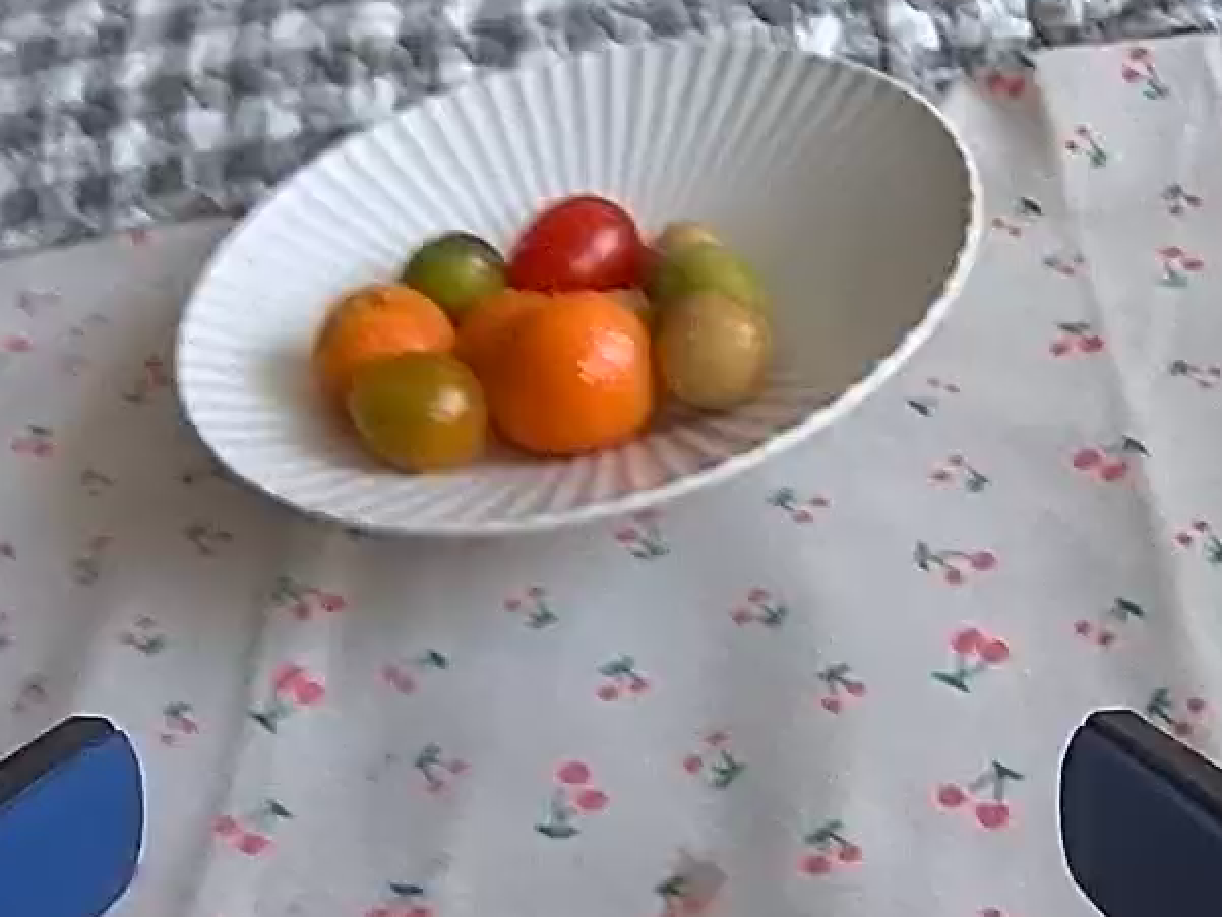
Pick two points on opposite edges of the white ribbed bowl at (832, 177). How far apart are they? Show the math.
Actual span: about 21.2 cm
Edges: (177, 378), (979, 200)
Apparent span = sqrt((979 - 177)^2 + (378 - 200)^2) = 822 px
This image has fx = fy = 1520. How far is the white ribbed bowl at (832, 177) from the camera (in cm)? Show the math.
Distance from the camera = focal length * actual span / apparent span = 1520 * 21.2 / 822 = 39.2 cm
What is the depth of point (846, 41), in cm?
48.6
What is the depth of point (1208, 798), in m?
0.101
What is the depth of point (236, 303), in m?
0.423
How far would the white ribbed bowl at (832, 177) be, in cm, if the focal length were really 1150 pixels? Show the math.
Distance from the camera = focal length * actual span / apparent span = 1150 * 21.2 / 822 = 29.7 cm
